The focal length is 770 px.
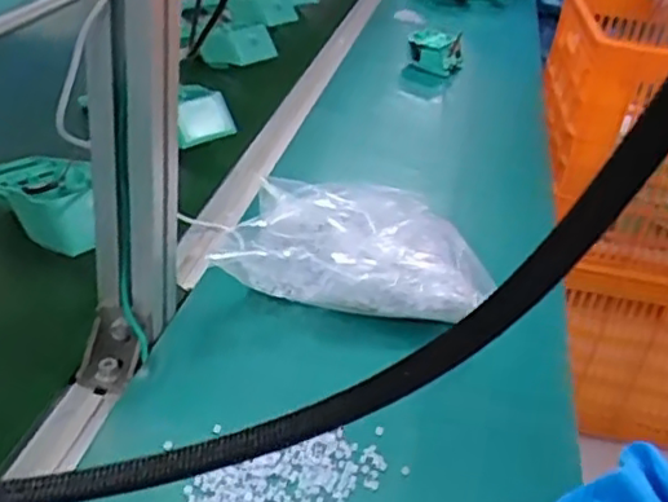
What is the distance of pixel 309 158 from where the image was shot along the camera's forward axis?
0.964 m

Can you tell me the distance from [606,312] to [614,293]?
0.139ft

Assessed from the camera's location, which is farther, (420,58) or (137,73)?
(420,58)

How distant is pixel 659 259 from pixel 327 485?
1084 millimetres

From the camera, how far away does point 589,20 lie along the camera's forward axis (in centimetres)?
150.3

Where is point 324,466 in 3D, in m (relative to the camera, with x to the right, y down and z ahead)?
(-0.006, 0.132, 0.469)

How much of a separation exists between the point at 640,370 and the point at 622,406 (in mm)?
98

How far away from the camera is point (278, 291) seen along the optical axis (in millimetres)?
606

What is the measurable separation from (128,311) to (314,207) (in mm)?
177

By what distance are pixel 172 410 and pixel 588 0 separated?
4.178ft

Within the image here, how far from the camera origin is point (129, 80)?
1.443 feet

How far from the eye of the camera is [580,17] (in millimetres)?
1462

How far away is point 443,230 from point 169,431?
264 mm

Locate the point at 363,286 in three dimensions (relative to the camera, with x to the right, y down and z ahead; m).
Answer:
(0.023, 0.027, 0.582)

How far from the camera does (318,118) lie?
92.2cm

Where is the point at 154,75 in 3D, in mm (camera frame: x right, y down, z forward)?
(-103, -101, 443)

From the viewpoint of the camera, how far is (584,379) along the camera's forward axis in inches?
59.54

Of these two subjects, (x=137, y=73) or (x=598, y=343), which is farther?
(x=598, y=343)

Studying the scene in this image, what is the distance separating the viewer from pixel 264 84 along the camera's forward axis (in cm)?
106.3

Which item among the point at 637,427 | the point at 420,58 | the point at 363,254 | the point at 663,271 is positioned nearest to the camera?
the point at 363,254

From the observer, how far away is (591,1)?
1467 mm

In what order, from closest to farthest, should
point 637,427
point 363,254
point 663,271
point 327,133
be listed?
point 363,254 → point 327,133 → point 663,271 → point 637,427

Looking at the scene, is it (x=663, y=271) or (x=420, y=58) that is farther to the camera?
(x=663, y=271)
